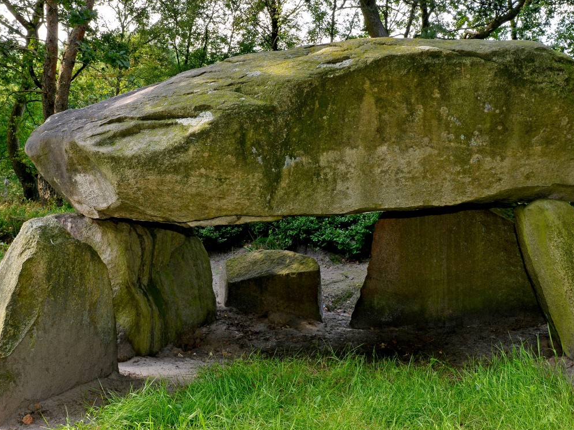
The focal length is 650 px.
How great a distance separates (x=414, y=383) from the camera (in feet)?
14.3

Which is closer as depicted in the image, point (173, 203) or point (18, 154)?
point (173, 203)

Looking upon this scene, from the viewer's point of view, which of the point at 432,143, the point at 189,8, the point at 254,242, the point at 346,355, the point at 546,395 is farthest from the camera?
the point at 189,8

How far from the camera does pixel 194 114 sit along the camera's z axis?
4446 mm

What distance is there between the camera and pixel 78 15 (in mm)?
8915

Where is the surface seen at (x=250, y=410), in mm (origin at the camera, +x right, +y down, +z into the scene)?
(-222, 1174, 3829)

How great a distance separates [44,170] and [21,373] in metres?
1.89

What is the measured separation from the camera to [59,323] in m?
4.20

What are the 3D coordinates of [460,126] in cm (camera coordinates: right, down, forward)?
(122, -62, 460)

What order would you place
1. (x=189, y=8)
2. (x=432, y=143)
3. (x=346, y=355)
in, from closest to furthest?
(x=432, y=143) < (x=346, y=355) < (x=189, y=8)

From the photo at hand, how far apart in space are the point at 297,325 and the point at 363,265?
279 centimetres

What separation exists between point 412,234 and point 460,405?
8.68 ft

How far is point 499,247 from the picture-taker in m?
6.19

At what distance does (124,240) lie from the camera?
5.49m

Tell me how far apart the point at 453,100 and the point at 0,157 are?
21.4 m

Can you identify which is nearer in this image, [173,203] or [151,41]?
[173,203]

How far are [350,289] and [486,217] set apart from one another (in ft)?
8.05

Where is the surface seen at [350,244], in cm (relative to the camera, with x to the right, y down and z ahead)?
(92, 43, 945)

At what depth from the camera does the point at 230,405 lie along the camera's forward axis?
3.93 m

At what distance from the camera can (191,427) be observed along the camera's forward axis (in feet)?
11.7

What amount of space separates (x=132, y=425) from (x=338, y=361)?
188cm

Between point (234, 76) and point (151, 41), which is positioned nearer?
point (234, 76)

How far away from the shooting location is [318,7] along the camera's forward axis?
49.9ft
